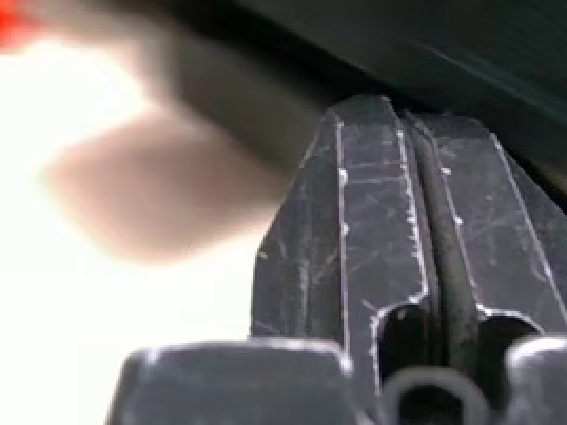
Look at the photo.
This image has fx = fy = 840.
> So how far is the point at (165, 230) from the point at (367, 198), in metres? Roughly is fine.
0.08 metres
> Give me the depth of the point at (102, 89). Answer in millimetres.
156 millimetres
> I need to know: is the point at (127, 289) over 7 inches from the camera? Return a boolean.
false
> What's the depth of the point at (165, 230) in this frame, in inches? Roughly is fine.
6 inches
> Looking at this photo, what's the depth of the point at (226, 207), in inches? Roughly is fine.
6 inches
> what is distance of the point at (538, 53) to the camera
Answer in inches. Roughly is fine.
3 inches
